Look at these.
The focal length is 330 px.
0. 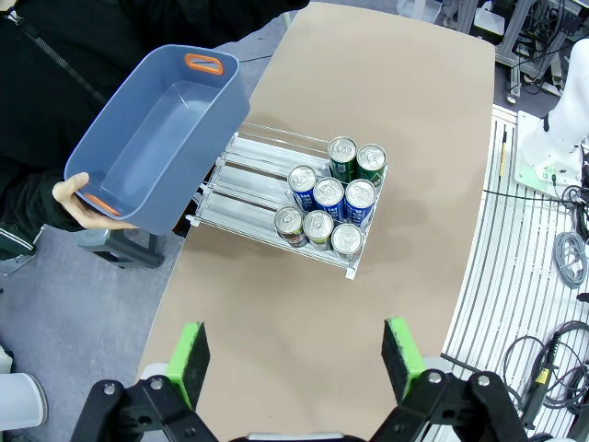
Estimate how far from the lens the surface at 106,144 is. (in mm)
490mm
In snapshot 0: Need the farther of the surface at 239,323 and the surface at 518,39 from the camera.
the surface at 518,39
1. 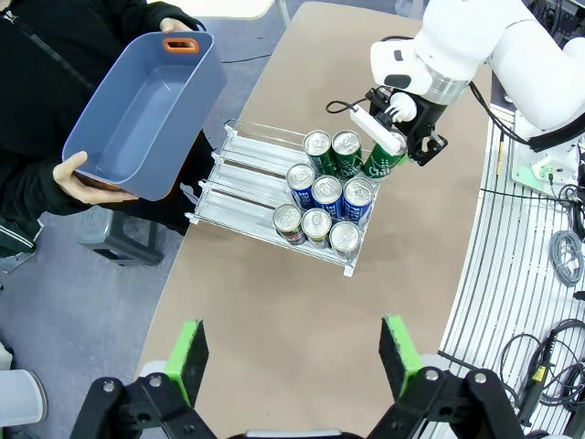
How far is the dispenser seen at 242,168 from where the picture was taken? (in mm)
741mm
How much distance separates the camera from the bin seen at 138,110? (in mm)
551mm
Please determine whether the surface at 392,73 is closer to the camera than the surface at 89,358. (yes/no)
yes
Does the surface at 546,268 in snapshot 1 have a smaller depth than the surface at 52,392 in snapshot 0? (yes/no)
yes
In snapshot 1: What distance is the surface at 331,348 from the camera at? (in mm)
614mm
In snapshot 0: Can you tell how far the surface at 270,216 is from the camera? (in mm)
700mm
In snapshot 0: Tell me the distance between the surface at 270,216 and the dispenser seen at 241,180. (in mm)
111mm
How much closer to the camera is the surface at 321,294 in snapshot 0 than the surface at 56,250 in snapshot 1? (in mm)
1174mm
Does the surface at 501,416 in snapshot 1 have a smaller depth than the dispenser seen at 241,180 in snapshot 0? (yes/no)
yes
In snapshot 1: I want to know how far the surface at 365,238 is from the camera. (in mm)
660mm
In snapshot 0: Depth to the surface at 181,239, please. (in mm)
1691mm
